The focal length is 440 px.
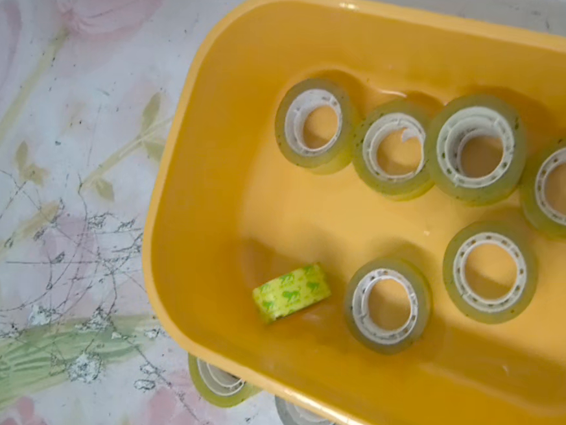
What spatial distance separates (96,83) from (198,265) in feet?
0.580

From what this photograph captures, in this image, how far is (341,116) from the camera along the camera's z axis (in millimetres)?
249

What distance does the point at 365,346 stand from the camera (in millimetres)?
238

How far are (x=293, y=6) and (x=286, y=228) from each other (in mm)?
116

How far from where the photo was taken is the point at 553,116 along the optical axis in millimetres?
194

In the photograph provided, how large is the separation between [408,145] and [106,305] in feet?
0.747

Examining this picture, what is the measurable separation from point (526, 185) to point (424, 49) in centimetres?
8.1

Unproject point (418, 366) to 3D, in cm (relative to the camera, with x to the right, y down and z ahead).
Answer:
(7.3, 7.7, 22.4)

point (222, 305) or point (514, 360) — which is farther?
point (222, 305)

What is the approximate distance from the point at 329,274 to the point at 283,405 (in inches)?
3.04

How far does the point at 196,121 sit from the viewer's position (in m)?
0.252

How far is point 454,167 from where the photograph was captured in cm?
21.3

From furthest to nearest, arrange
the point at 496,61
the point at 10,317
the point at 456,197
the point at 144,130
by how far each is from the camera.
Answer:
1. the point at 10,317
2. the point at 144,130
3. the point at 456,197
4. the point at 496,61

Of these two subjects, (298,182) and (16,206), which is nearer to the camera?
(298,182)

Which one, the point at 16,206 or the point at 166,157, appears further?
the point at 16,206

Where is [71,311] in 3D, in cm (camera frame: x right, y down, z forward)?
(-13.8, 6.4, 34.8)

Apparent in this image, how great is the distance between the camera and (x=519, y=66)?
176 mm

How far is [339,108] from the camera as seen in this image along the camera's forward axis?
0.820ft

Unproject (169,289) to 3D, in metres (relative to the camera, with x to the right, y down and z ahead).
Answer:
(-0.052, 0.035, 0.236)

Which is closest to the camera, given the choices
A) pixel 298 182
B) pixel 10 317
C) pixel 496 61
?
pixel 496 61

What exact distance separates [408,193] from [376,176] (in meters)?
0.019

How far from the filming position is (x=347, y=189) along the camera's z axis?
10.25 inches

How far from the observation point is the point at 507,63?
17.9 cm
